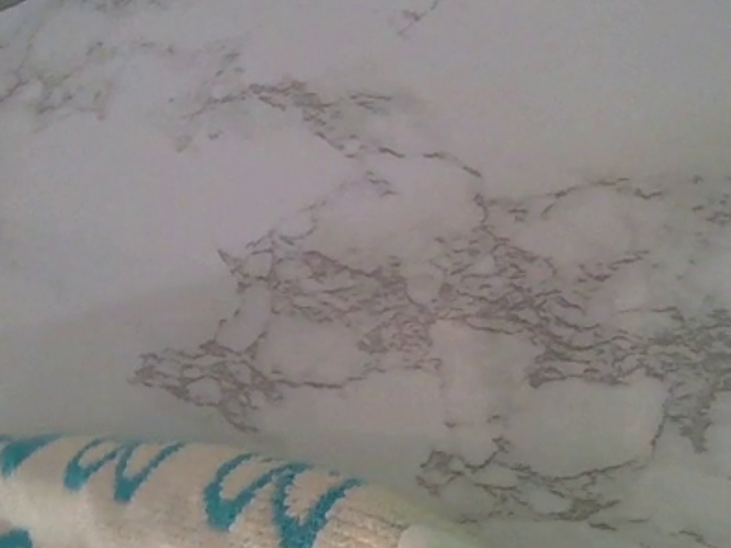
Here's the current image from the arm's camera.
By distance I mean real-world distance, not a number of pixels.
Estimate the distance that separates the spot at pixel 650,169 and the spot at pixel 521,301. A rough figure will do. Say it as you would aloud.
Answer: five centimetres
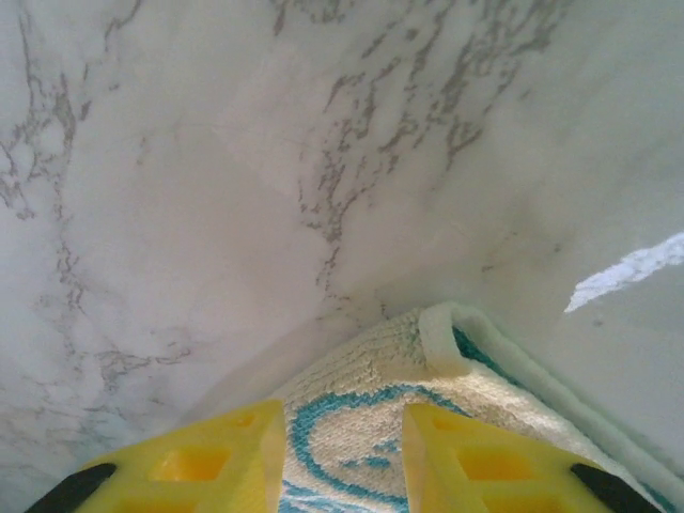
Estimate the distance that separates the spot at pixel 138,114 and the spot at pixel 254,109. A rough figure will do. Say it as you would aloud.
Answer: three centimetres
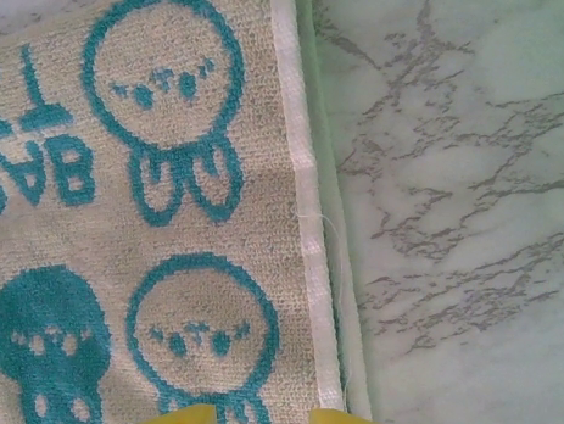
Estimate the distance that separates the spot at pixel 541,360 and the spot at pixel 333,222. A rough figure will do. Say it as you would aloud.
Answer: six centimetres
